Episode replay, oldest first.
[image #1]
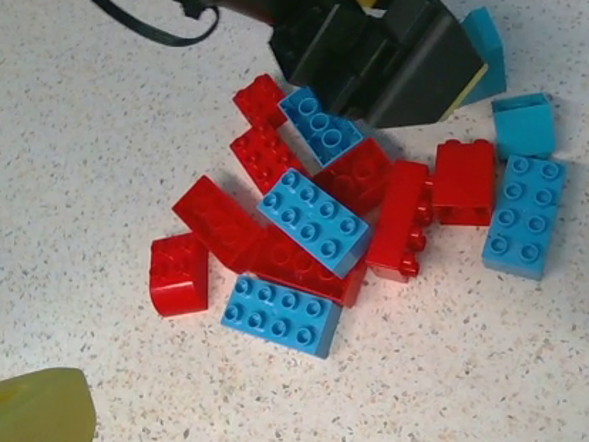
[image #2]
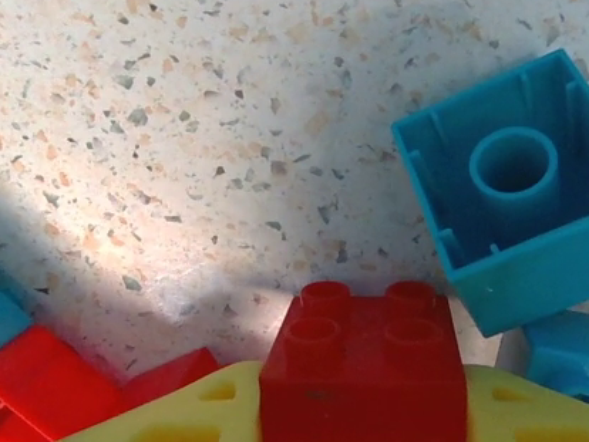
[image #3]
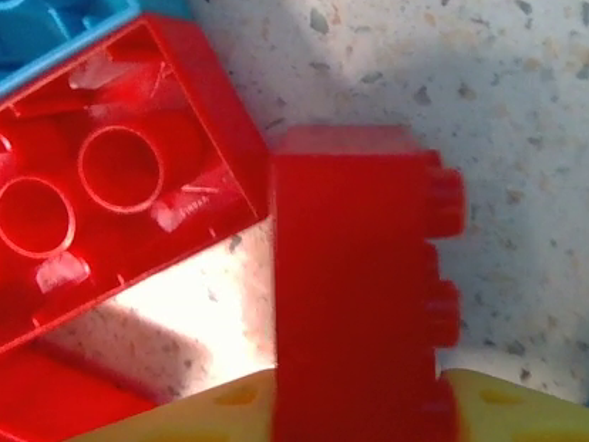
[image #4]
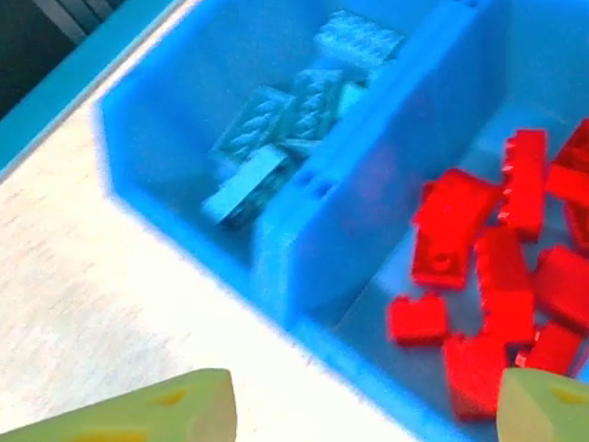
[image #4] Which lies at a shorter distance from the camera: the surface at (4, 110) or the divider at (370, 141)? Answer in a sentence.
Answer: Of the surface at (4, 110) and the divider at (370, 141), the one in front from the camera's view is the divider at (370, 141).
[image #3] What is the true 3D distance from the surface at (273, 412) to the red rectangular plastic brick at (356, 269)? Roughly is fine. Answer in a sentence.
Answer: The vector from the surface at (273, 412) to the red rectangular plastic brick at (356, 269) has a length of 23 millimetres.
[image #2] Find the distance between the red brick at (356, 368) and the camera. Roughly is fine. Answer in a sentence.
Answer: Seen from the camera, the red brick at (356, 368) lies at a depth of 81 millimetres.
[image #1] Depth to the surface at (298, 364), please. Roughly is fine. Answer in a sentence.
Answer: The surface at (298, 364) appears at a camera distance of 330 millimetres.
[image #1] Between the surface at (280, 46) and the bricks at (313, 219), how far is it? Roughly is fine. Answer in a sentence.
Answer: A string stretched from the bricks at (313, 219) to the surface at (280, 46) would measure 103 millimetres.
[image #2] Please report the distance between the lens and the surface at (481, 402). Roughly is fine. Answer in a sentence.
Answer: From the lens, the surface at (481, 402) is about 75 millimetres away.
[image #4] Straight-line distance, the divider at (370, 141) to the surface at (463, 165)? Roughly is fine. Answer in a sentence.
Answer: The distance from the divider at (370, 141) to the surface at (463, 165) is 125 millimetres.
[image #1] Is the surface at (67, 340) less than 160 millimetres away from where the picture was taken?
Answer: No
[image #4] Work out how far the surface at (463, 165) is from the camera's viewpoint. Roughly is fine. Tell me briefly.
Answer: The surface at (463, 165) sits 369 millimetres from the camera.
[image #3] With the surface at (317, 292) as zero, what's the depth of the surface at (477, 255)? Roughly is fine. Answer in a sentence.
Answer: The depth offset of the surface at (477, 255) relative to the surface at (317, 292) is 25 millimetres.
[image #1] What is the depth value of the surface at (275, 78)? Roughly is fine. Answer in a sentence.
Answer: The distance between the lens and the surface at (275, 78) is 415 millimetres.
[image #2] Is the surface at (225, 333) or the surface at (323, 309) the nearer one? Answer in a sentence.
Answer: Of the surface at (225, 333) and the surface at (323, 309), nearest the camera position is the surface at (323, 309).
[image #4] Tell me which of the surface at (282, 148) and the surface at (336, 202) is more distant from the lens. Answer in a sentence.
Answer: In terms of distance to the camera, between the surface at (282, 148) and the surface at (336, 202) the larger belongs to the surface at (282, 148).
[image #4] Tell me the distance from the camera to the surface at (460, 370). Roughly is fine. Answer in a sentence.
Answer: The z-distance from the camera to the surface at (460, 370) is 287 millimetres.
